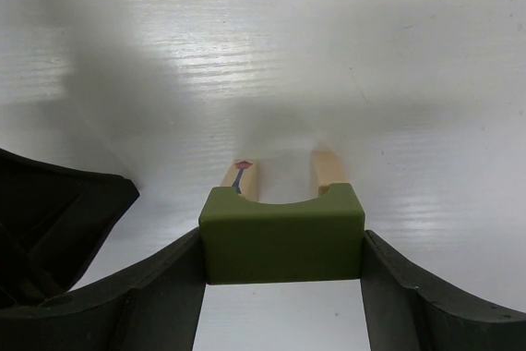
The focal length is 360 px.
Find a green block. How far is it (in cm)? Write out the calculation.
Location: (306, 240)
Edges: (200, 236), (363, 231)
Apparent size = sqrt((363 - 200)**2 + (236 - 231)**2) = 163 px
True size ~ 5.9 cm
Distance from the camera = focal length * true size / apparent size = 360 * 5.9 / 163 = 13.0 cm
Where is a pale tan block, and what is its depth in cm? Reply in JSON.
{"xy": [328, 166], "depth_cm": 19.2}
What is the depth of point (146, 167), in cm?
21.5
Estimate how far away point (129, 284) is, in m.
0.087
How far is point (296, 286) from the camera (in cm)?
24.5
